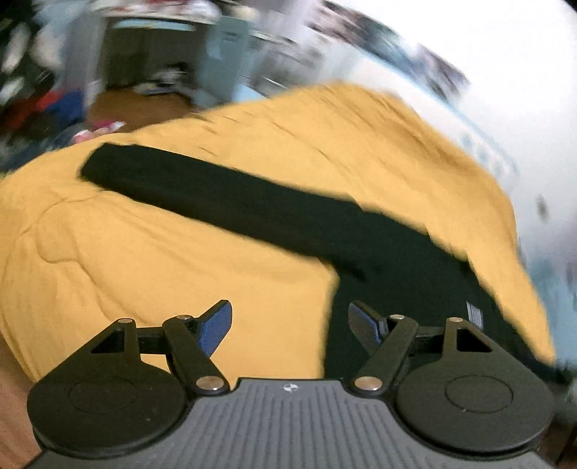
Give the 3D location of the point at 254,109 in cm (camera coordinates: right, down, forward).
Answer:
(-11.5, -42.2, 76.3)

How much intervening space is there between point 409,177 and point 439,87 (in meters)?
1.166

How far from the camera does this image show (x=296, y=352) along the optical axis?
0.899 feet

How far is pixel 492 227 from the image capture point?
1239 mm

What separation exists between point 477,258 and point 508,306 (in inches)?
8.40

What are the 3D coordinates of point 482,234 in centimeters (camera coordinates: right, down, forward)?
(90.4, -4.7, 102.8)

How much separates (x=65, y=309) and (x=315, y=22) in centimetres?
236.7

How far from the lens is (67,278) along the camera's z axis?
0.210m

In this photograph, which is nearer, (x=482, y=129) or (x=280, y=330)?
(x=280, y=330)

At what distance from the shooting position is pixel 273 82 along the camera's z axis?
1684 mm

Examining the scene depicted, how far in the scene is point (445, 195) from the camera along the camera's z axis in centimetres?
113.7

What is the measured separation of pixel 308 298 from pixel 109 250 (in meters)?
0.258

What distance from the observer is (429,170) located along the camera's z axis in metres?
1.315

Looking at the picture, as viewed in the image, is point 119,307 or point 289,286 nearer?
point 119,307

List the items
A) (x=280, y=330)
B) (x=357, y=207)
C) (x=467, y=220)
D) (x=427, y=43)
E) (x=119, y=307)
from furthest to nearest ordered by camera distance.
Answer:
(x=427, y=43), (x=467, y=220), (x=357, y=207), (x=280, y=330), (x=119, y=307)

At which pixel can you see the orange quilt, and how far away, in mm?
(162, 259), 289 mm

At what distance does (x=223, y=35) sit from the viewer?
3.087 ft

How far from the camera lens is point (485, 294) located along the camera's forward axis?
2.056 feet
